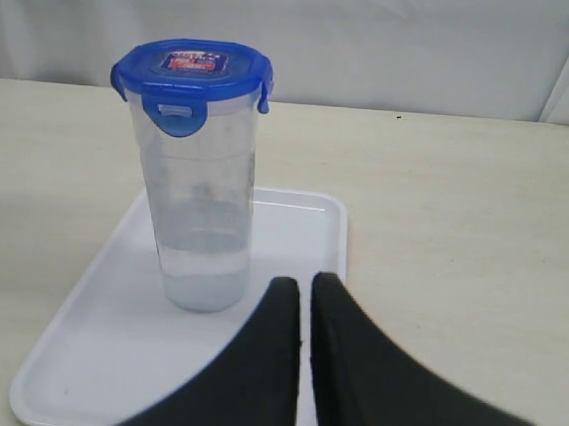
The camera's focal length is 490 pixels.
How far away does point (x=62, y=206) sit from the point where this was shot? 47.9 centimetres
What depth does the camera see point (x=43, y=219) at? 46.0 centimetres
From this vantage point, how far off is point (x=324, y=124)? 67.1 centimetres
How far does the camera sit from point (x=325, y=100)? 71.8 centimetres
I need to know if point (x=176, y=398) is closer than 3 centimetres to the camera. No
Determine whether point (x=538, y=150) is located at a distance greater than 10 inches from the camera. Yes
